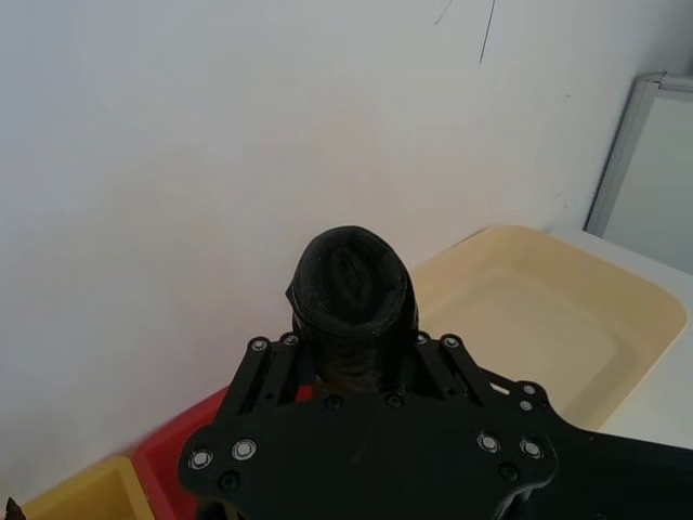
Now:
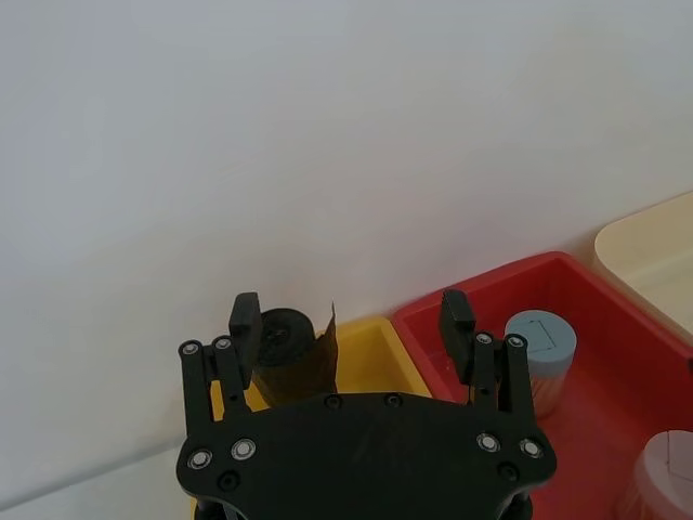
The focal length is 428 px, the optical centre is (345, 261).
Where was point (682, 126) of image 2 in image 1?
[395, 229]
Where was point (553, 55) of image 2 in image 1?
[261, 192]
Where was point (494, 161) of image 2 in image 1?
[221, 287]
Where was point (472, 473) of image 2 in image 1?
on the gripper
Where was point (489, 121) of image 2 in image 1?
[206, 255]
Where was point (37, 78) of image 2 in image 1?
out of view
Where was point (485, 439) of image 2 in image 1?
on the gripper
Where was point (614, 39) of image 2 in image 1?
[316, 174]
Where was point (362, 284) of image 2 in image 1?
[85, 433]
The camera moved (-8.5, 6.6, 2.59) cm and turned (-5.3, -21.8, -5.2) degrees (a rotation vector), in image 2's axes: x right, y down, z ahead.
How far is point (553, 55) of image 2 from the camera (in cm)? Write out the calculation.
Match in image 1: (261, 192)
Lens distortion: small
Without the rotation = (261, 192) rotated by (5.3, 21.8, 5.2) degrees = (434, 150)
Parallax in x = 434 − 553 = -119 px
Pixels from centre = 434 − 345 = 89 px
Depth = (focal length × move right − pixels from centre × move ahead) ÷ parallax = (428 × (-8.5) − 89 × 2.59) ÷ (-119) = (-3638 − 230.51) ÷ (-119) = -3868.51 ÷ (-119) = 32.5 cm
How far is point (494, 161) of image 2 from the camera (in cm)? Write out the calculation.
Match in image 1: (221, 287)
Lens distortion: small
Without the rotation = (221, 287) rotated by (5.3, 21.8, 5.2) degrees = (387, 243)
Parallax in x = 387 − 494 = -107 px
Pixels from centre = 387 − 345 = 42 px
Depth = (focal length × move right − pixels from centre × move ahead) ÷ parallax = (428 × (-8.5) − 42 × 2.59) ÷ (-107) = (-3638 − 108.78) ÷ (-107) = -3746.78 ÷ (-107) = 35.0 cm
